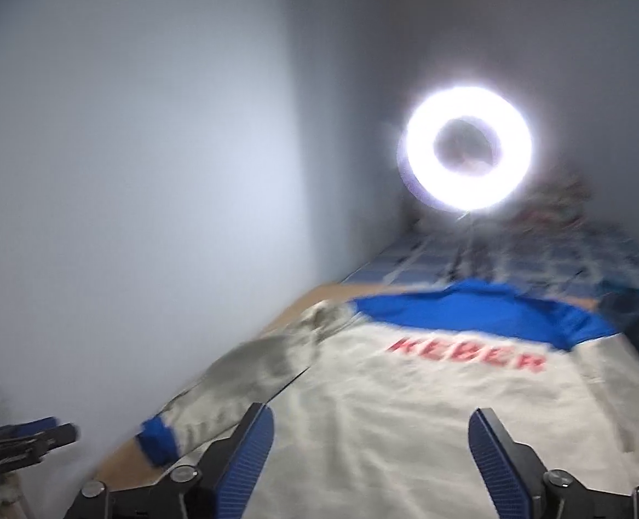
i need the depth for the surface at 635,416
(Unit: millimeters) 226 mm
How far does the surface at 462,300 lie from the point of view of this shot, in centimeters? 64.4 cm
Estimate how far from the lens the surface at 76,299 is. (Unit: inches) 17.3 in
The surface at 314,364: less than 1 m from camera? Yes
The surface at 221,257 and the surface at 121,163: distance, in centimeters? 29.0 cm
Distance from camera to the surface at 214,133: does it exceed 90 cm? No
